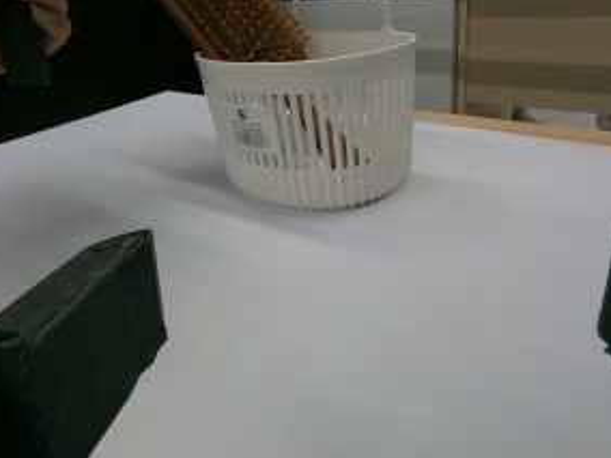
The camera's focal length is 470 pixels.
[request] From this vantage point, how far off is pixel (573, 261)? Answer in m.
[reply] 0.239m
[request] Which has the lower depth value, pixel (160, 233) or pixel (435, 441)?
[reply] pixel (435, 441)
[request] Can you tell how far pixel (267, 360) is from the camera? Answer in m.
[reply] 0.209m
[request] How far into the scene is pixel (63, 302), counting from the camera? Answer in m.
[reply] 0.067m
